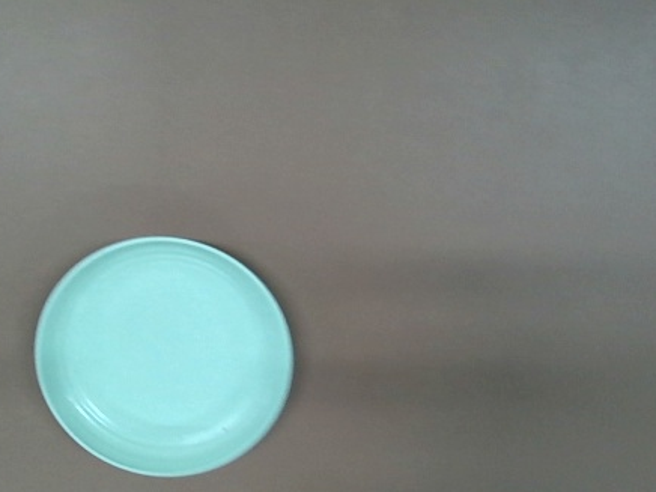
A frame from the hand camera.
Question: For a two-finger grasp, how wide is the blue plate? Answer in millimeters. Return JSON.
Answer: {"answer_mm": 200}

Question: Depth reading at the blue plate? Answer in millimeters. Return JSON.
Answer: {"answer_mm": 470}

